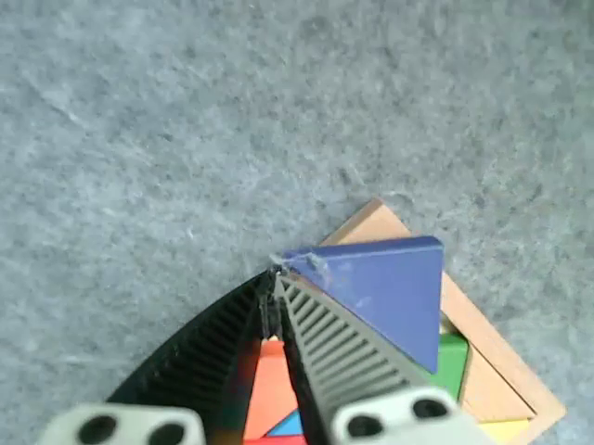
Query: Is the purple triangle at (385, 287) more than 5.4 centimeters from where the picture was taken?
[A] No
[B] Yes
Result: B
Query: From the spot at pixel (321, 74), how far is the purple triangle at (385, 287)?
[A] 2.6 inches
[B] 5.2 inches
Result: A
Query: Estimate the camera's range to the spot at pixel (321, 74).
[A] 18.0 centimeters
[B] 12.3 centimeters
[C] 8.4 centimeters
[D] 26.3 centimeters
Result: B
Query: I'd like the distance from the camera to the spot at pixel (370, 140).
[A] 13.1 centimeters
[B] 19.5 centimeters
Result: A
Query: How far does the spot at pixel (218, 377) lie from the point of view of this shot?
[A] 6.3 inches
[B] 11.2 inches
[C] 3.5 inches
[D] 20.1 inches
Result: C
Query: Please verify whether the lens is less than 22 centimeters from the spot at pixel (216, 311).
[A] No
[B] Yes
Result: B
